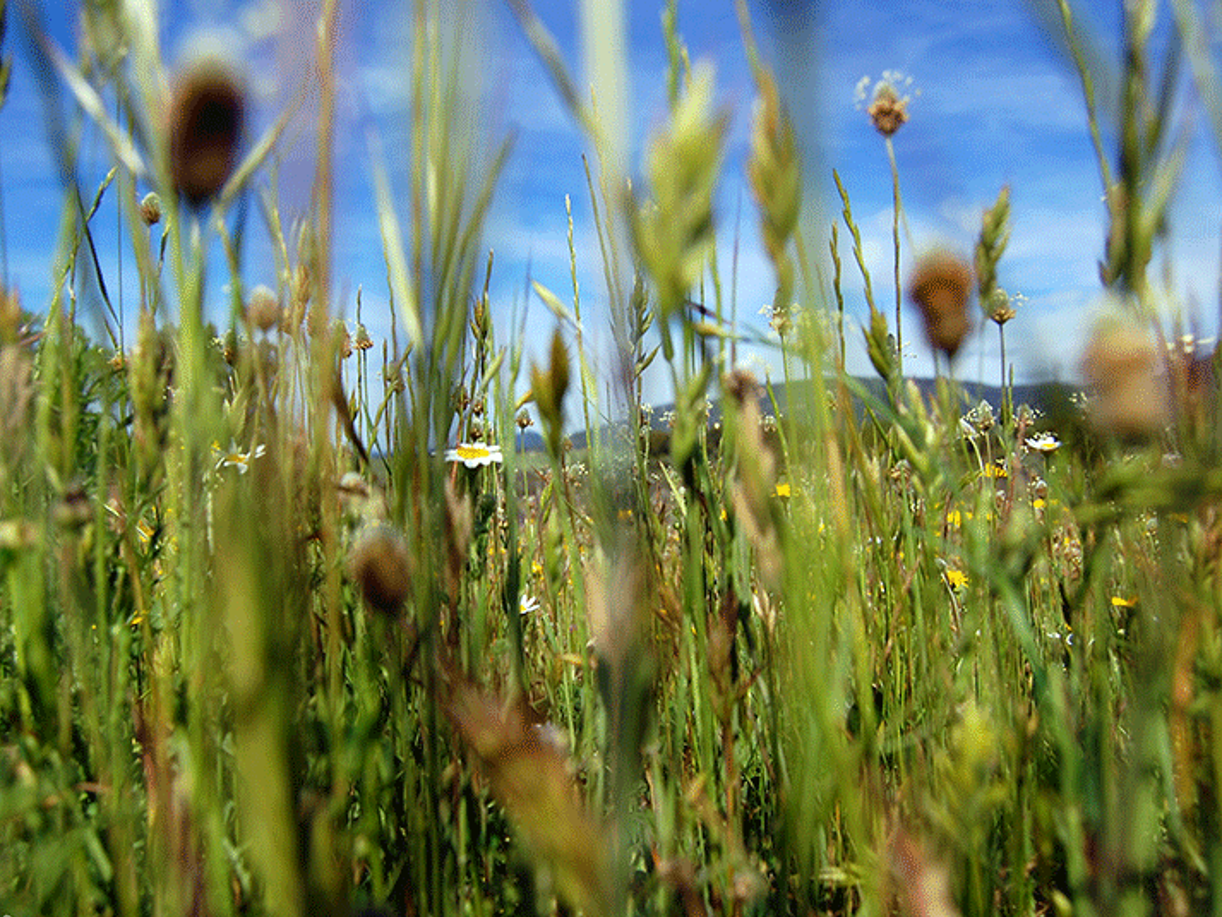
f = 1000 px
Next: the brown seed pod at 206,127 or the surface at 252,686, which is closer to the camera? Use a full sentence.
Of the brown seed pod at 206,127 and the surface at 252,686, the shallower in depth is the surface at 252,686.
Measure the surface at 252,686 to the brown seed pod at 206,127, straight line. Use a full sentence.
From the surface at 252,686 to the brown seed pod at 206,127 it is 0.057 meters.
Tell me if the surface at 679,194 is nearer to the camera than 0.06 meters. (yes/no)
no
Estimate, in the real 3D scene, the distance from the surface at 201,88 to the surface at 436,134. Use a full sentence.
The straight-line distance between the surface at 201,88 and the surface at 436,134 is 0.023 meters.
